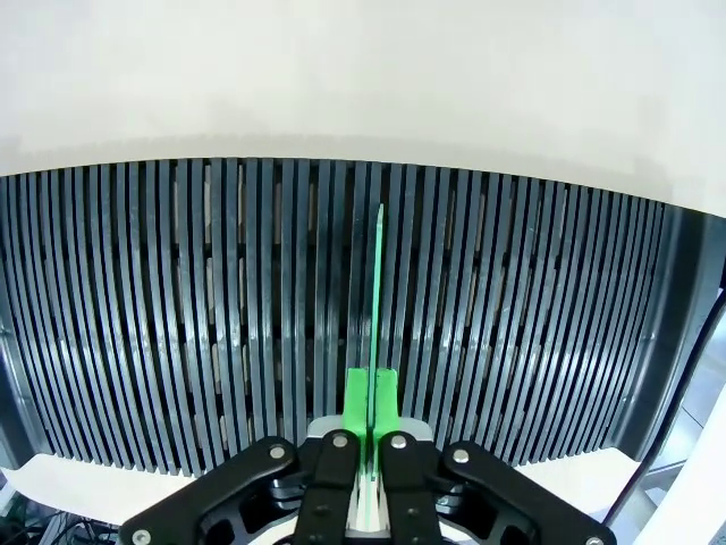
the spot at pixel [121, 295] z-depth:
17.9 cm
nearer of the spot at pixel [114, 182] and the spot at pixel [651, 425]:
the spot at pixel [114, 182]
depth of the spot at pixel [470, 450]:
9.8 cm
the spot at pixel [87, 66] range from camera:
15.9 cm
viewer distance to the spot at pixel [20, 158]:
16.7 cm
